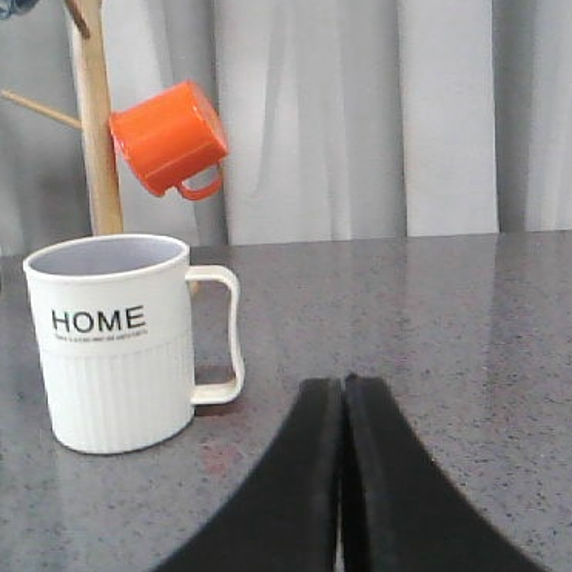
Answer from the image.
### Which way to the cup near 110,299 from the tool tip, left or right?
left

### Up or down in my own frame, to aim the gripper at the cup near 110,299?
down

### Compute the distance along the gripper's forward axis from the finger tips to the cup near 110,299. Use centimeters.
23.8

